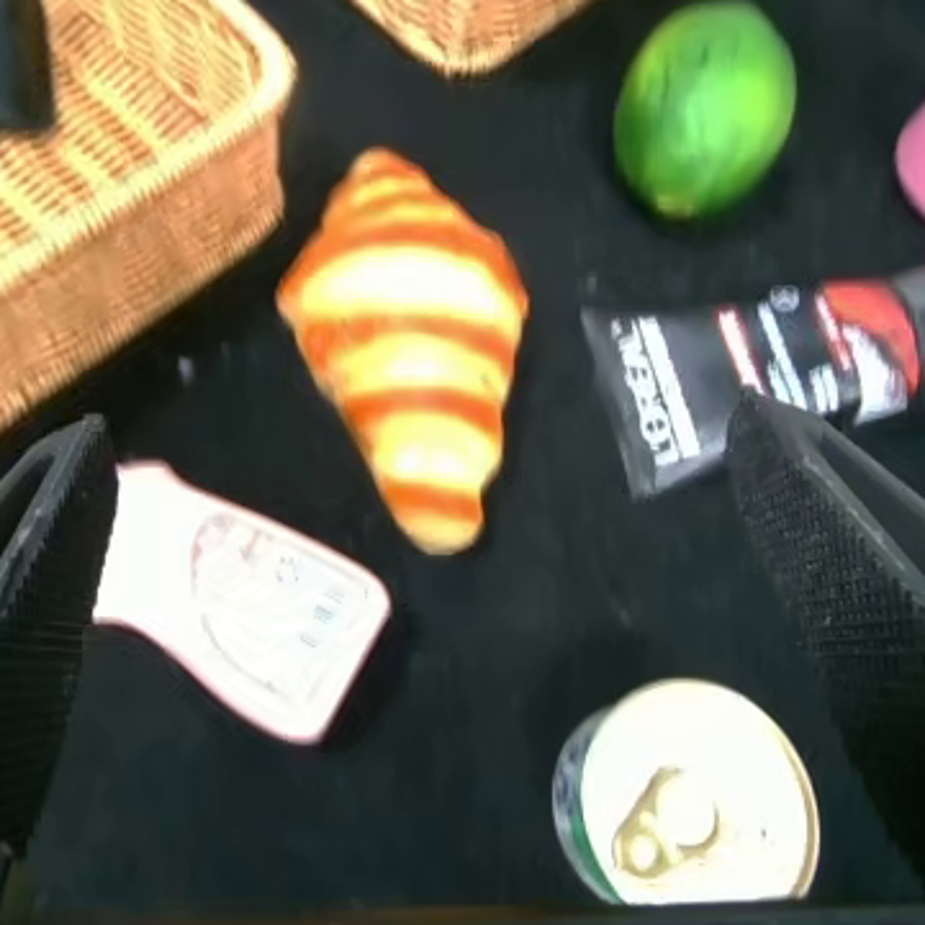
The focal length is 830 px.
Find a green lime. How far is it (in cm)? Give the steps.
Pixel: (710, 91)
Opposite edges: (642, 46), (768, 172)
Size in pixels = √((768 − 642)² + (172 − 46)²) = 178 px
True size ≈ 6.8 cm
Depth = focal length × true size / size in pixels = 830 × 6.8 / 178 = 31.7 cm
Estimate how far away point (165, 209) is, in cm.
26.3
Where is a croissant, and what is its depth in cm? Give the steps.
Pixel: (402, 291)
Opposite edges: (331, 398), (523, 288)
Size in pixels = √((523 − 331)² + (398 − 288)²) = 221 px
True size ≈ 7.7 cm
Depth = focal length × true size / size in pixels = 830 × 7.7 / 221 = 28.9 cm
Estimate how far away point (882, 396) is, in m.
0.284
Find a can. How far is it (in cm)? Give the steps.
Pixel: (687, 818)
Opposite edges: (553, 791), (813, 791)
Size in pixels = 813 − 553 = 260 px
True size ≈ 7.0 cm
Depth = focal length × true size / size in pixels = 830 × 7.0 / 260 = 22.3 cm
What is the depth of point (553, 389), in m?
0.309
